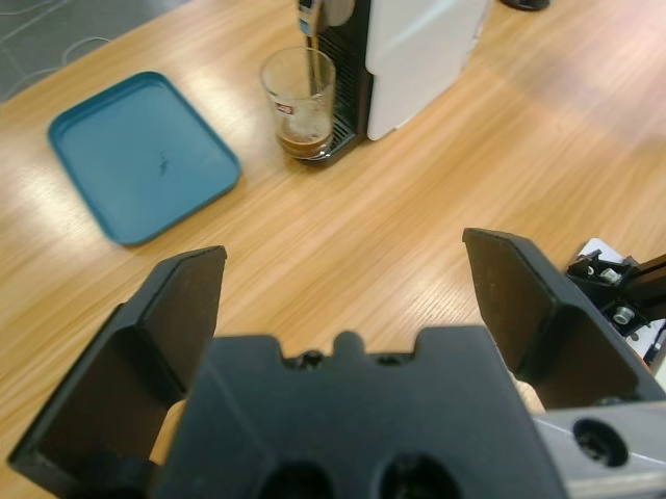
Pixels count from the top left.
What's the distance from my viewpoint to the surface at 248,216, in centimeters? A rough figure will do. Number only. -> 36
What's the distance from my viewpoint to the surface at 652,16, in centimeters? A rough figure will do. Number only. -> 54
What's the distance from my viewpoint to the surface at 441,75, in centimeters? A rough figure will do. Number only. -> 40
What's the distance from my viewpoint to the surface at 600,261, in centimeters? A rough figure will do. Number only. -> 32
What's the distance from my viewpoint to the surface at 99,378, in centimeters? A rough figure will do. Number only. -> 6
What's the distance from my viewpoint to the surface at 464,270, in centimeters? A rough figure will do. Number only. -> 35
